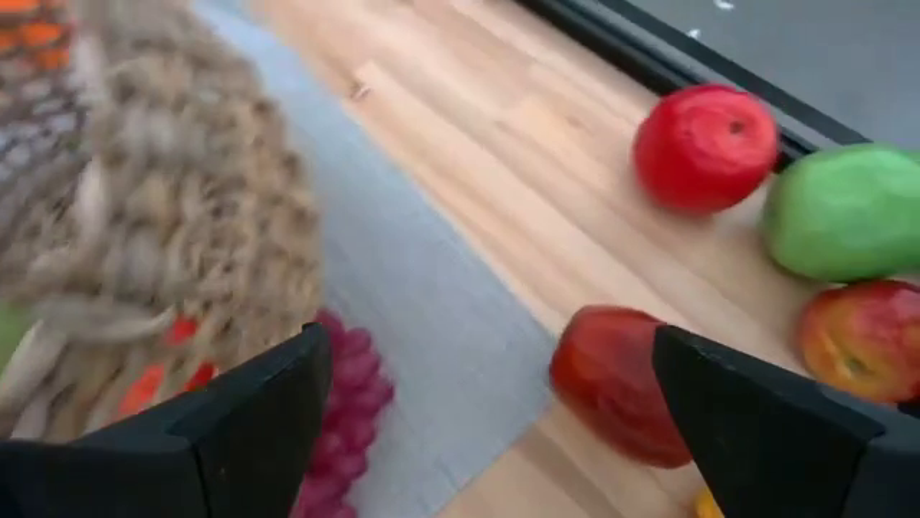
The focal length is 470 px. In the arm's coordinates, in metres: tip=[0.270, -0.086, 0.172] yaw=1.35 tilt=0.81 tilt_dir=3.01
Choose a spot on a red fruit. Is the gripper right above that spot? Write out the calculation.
Red fruit: pixel (707, 137)
Where the gripper would land: (503, 428)
Gap right in the image ≈ 0.123 m
Gap up in the image ≈ 0.151 m
Image right, in the arm's axes = (cos(yaw), sin(yaw)) = (cos(1.35), sin(1.35)) = (0.219, 0.976)
Image up, in the arm's axes = (-sin(yaw), cos(yaw)) = (-0.976, 0.219)
Move = gap right × image right + gap up × image up = 0.123 × (0.219, 0.976) + 0.151 × (-0.976, 0.219) = (-0.120, 0.153) m
Goal = tip + move = (0.270, -0.086) + (-0.120, 0.153) = (0.150, 0.067) m
Distance to move = √((-0.120)² + 0.153²) = 0.194 m
Lined up (within 0.02 m)? 0.194 ≥ 0.02, so no
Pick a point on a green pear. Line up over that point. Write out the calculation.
Green pear: pixel (841, 210)
Where the gripper would land: (503, 428)
Gap right in the image ≈ 0.186 m
Gap up in the image ≈ 0.103 m
Image right, in the arm's axes = (cos(yaw), sin(yaw)) = (cos(1.35), sin(1.35)) = (0.219, 0.976)
Image up, in the arm's axes = (-sin(yaw), cos(yaw)) = (-0.976, 0.219)
Move = gap right × image right + gap up × image up = 0.186 × (0.219, 0.976) + 0.103 × (-0.976, 0.219) = (-0.060, 0.204) m
Goal = tip + move = (0.270, -0.086) + (-0.060, 0.204) = (0.210, 0.118) m
Distance to move = √((-0.060)² + 0.204²) = 0.213 m
Lined up before moving (within 0.02 m)? 0.213 ≥ 0.02, so no
